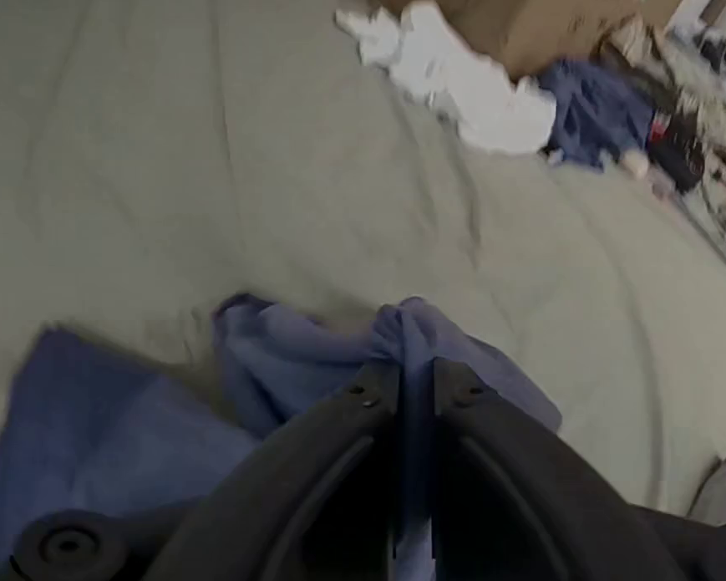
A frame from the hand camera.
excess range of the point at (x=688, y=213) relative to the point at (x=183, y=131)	6.1 inches.
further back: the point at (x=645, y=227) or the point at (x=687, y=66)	The point at (x=687, y=66).
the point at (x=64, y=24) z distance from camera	20.4 inches.
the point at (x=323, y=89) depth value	22.5 inches.
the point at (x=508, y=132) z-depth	23.0 inches.
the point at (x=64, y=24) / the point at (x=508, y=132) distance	25.6 inches.
